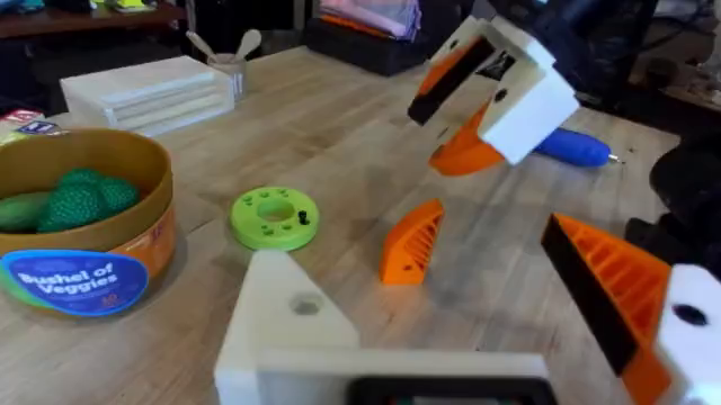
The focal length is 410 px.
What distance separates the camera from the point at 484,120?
0.286m

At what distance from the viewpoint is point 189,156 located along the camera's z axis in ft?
1.705

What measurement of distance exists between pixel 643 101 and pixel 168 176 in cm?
210.2

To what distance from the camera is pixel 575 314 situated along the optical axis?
378 mm

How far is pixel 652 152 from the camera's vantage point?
2.294 feet

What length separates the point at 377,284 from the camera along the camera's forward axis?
15.03 inches

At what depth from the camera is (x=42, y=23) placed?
1.191 metres

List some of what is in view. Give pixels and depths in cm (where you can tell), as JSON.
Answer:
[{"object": "bucket", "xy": [78, 225], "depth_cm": 26.6}, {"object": "lime-green disc", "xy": [274, 216], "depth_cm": 43.2}, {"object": "bare cream holder", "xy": [286, 326]}]

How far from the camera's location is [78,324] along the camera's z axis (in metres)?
0.314

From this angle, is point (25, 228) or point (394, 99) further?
point (394, 99)

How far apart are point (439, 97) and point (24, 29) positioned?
135.0 cm

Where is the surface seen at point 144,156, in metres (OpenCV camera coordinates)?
(-0.185, -0.043, 0.357)

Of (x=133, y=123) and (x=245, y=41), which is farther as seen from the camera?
(x=245, y=41)

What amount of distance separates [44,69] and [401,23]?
2.555 metres

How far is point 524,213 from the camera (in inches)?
19.87

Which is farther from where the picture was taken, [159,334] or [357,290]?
[357,290]

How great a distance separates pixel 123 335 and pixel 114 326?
12mm

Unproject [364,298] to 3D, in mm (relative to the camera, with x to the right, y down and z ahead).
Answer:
(6, 82, 366)
